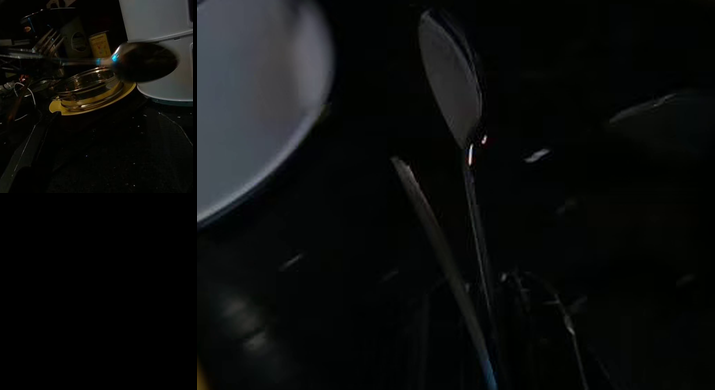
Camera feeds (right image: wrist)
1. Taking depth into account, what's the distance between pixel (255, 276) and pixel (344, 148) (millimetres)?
78 millimetres
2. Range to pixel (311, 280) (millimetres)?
239 millimetres
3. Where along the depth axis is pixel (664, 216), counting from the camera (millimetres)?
264 millimetres
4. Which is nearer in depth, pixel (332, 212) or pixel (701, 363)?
Pixel (701, 363)
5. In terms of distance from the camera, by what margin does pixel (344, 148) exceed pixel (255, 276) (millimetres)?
42 millimetres
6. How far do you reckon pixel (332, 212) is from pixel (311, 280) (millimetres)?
35 millimetres
